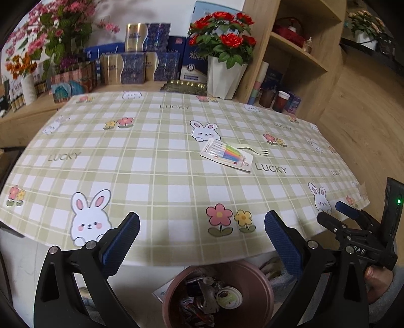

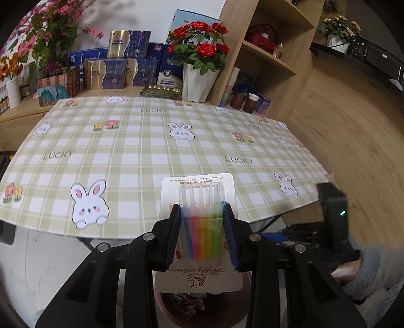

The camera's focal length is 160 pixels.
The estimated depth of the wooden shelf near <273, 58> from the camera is 56.9 cm.
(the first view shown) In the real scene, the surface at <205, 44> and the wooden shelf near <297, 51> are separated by 41.9 cm, point to point.
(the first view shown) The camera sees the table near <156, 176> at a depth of 25.4 cm.
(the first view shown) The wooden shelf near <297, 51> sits 44.2 cm from the camera.
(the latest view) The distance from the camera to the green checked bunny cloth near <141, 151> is 33.2 cm.
